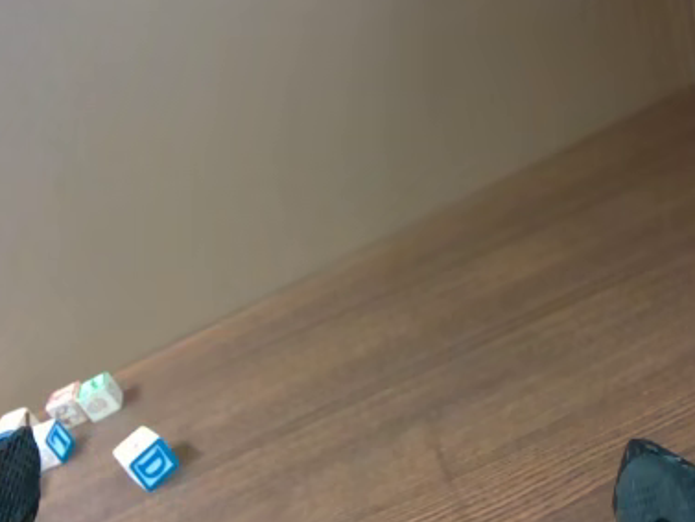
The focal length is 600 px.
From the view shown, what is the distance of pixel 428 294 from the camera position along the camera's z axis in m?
0.52

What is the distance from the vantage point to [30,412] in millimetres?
647

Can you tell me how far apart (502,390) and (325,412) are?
0.13 metres

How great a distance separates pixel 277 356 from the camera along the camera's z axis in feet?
1.75

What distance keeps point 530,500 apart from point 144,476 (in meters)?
0.28

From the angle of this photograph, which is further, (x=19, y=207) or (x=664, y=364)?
(x=19, y=207)

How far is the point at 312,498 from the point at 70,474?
256 millimetres

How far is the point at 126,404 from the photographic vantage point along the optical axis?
0.57m

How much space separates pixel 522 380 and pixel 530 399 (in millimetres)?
18

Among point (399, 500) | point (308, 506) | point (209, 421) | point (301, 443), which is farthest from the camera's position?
point (209, 421)

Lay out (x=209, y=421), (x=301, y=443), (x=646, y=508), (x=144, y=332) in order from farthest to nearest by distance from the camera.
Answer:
(x=144, y=332)
(x=209, y=421)
(x=301, y=443)
(x=646, y=508)

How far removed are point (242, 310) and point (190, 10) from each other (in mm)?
306

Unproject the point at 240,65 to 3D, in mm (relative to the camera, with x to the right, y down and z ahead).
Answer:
(-103, -188, 569)

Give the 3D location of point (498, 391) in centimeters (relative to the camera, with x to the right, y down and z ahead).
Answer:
(9.5, 8.3, 38.3)

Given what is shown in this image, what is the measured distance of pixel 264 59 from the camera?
0.57 metres

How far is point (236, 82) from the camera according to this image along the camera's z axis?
1.882ft

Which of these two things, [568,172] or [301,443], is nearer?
[301,443]

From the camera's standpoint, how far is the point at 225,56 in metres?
0.56

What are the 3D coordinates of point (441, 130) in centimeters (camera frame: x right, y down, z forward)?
(9.9, -14.0, 63.8)

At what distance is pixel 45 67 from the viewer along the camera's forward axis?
53.1 cm

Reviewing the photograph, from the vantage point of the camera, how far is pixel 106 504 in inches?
17.64

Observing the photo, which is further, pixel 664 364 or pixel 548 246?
pixel 548 246

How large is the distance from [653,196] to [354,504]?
0.36m
